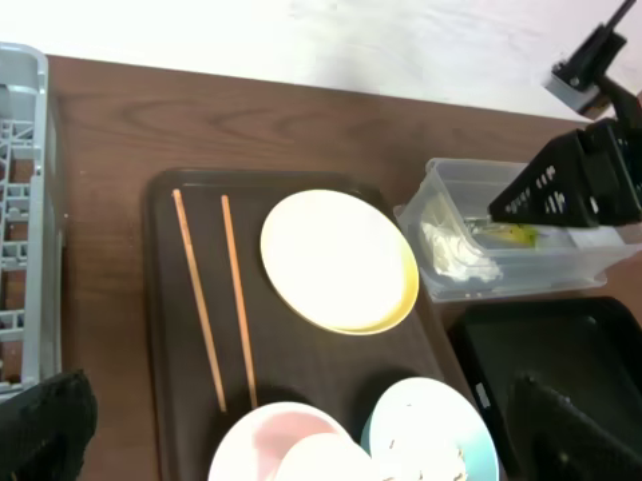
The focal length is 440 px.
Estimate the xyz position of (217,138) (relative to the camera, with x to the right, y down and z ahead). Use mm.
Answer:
(-132, -130, 544)

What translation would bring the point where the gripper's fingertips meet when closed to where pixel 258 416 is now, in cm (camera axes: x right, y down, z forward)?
(-4.1, 9.8, 22.9)

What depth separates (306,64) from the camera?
2.124ft

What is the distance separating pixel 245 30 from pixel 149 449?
1.674 feet

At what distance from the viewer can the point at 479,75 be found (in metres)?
0.763

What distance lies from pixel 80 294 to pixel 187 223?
12.5cm

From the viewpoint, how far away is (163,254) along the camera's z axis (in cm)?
42.0

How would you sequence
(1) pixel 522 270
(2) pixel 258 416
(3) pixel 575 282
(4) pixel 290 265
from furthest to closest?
(3) pixel 575 282
(1) pixel 522 270
(4) pixel 290 265
(2) pixel 258 416

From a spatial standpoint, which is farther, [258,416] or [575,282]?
[575,282]

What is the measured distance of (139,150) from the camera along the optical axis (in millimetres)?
489

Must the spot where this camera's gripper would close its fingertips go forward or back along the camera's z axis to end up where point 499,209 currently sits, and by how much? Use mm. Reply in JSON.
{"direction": "forward", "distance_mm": 248}

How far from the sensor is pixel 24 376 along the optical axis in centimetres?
23.8

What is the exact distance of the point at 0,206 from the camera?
0.375m

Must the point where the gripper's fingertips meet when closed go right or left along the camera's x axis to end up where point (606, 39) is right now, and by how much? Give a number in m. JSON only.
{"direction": "right", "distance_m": 0.192}

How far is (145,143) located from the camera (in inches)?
19.62

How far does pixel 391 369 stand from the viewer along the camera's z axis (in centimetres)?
43.9

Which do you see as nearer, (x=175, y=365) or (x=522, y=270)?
(x=175, y=365)

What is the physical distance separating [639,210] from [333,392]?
0.275 metres

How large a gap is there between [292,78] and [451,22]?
0.252m

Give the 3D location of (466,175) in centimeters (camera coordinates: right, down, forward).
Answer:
(17.4, -7.8, 53.3)

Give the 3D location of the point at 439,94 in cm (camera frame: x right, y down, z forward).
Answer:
(20.6, -25.6, 77.1)

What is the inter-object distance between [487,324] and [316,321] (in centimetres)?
22.2

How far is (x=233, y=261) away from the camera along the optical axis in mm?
443

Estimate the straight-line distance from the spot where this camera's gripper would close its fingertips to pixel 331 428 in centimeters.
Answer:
26.8

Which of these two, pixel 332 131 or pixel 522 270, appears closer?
pixel 522 270

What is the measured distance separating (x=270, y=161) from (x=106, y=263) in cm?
24.2

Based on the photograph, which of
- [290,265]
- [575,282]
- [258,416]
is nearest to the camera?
[258,416]
